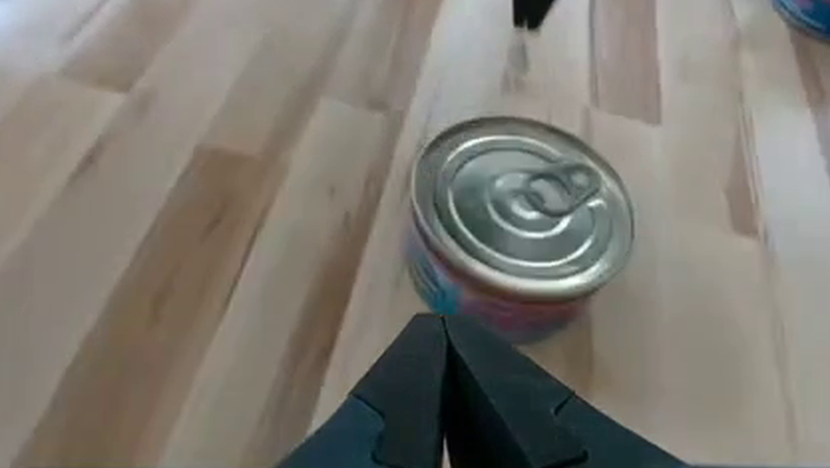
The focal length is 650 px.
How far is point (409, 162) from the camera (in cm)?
30.7
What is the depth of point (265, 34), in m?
0.352
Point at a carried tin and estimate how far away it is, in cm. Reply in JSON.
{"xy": [518, 239], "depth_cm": 23.1}
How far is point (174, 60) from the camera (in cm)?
33.1
